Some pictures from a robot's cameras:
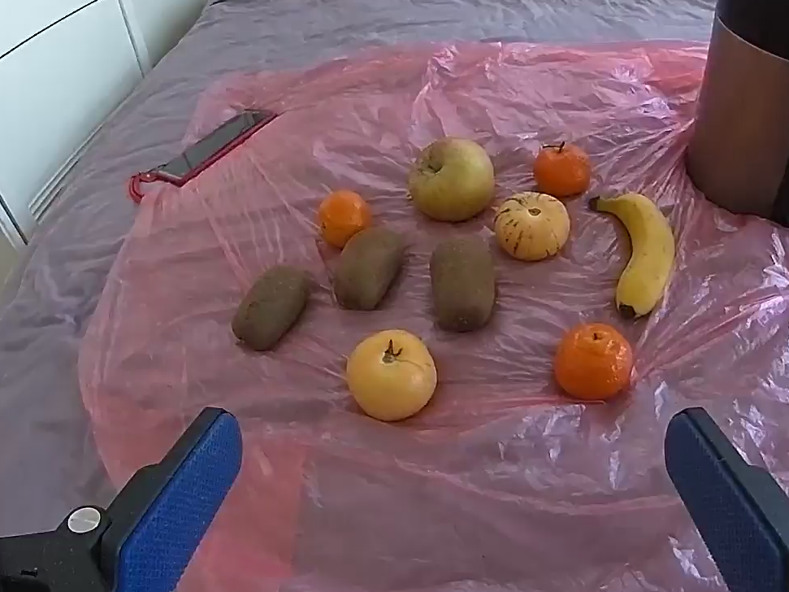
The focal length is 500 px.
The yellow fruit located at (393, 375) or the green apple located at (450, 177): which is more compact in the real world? yellow fruit
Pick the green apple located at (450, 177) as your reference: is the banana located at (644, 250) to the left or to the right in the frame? right
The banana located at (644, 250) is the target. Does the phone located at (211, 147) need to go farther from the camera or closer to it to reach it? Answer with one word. closer
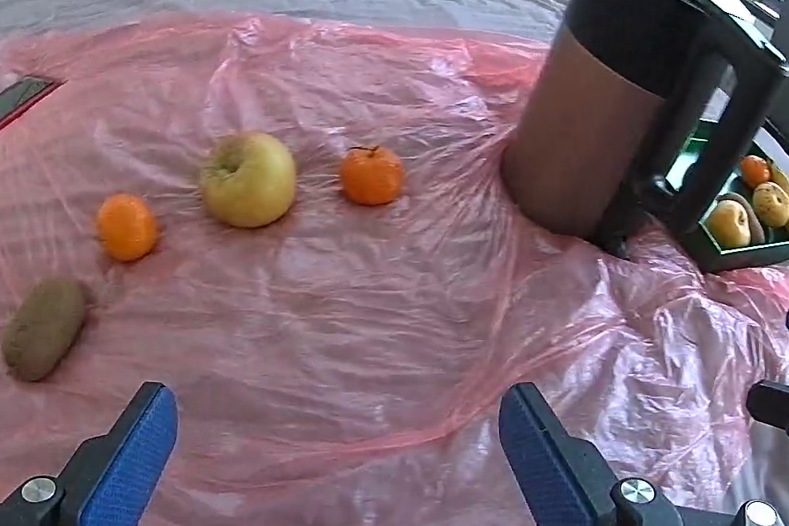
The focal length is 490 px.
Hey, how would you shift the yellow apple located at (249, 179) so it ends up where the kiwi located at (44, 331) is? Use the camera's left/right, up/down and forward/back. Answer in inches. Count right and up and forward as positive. [-4.6, -3.7, -2.6]
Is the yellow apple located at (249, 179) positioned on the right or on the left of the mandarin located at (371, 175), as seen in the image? left
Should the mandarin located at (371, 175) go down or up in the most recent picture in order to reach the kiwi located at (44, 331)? down
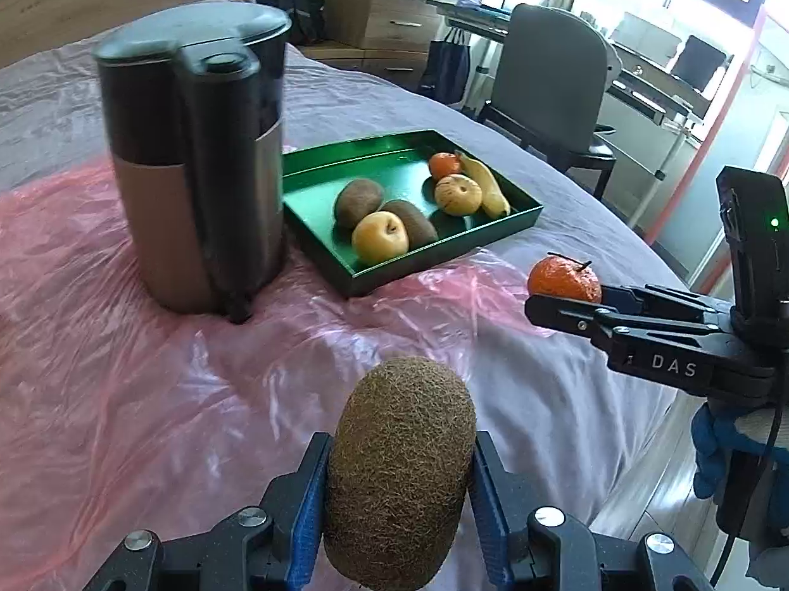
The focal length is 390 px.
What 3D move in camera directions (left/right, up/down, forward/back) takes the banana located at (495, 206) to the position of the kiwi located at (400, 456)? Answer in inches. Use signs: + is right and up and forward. [-4.5, -7.4, -13.0]
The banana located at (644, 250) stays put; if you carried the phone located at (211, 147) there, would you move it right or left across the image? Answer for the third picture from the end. right
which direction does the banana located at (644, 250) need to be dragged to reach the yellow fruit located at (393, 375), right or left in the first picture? left
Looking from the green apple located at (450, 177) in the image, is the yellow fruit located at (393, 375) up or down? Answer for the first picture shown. down
